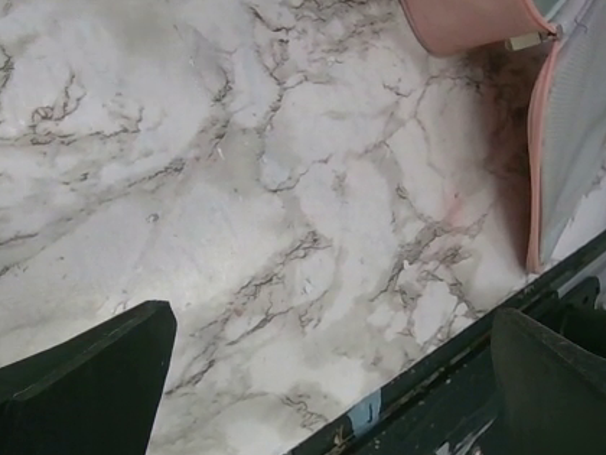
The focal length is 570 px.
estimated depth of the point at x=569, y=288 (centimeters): 57.8
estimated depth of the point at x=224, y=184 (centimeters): 29.9
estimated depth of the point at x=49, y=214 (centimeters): 24.2
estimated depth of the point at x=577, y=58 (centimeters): 41.2
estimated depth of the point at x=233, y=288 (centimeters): 30.1
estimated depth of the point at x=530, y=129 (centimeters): 39.4
